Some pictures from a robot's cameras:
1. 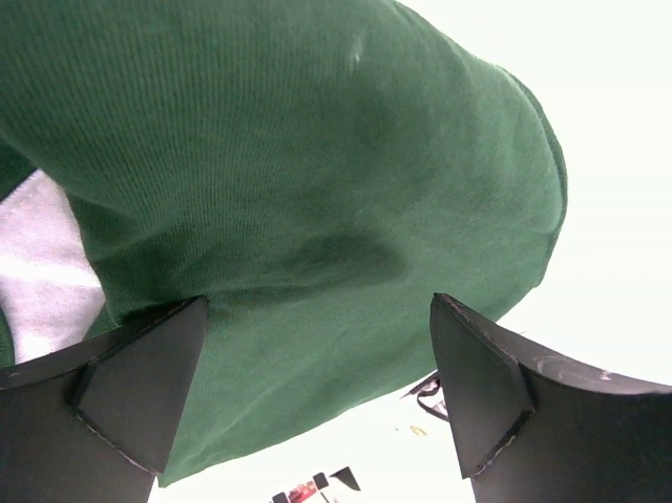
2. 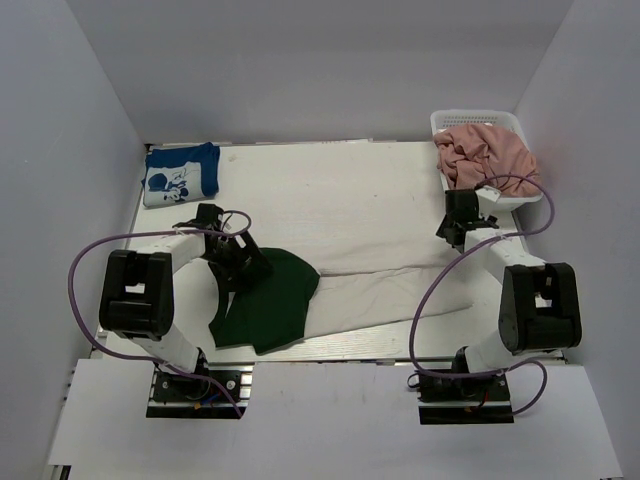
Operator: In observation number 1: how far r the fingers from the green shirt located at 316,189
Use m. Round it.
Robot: about 0.05 m
